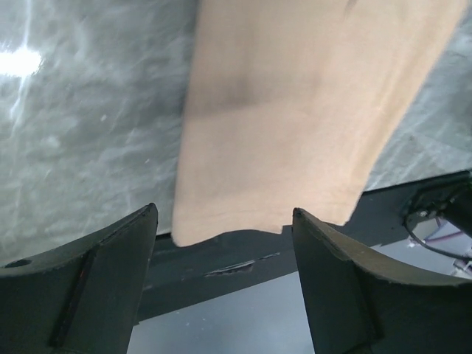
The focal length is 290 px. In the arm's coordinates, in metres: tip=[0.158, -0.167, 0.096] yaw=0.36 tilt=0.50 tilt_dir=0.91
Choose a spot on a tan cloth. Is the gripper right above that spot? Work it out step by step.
Tan cloth: at (304, 85)
Going straight down, the gripper lands at: (177, 138)
Gap right in the picture ≈ 0.106 m
Gap up in the picture ≈ 0.027 m
Picture right, in the arm's axes = (cos(yaw), sin(yaw)) = (cos(0.36), sin(0.36)) = (0.936, 0.352)
Picture up, in the arm's axes = (-sin(yaw), cos(yaw)) = (-0.352, 0.936)
Move = gap right × picture right + gap up × picture up = 0.106 × (0.936, 0.352) + 0.027 × (-0.352, 0.936) = (0.090, 0.063) m
Goal = tip + move = (0.158, -0.167) + (0.090, 0.063) = (0.248, -0.104) m
Length of the move = √(0.090² + 0.063²) = 0.110 m
Lined up (within 0.02 m)? 0.110 ≥ 0.02, so no
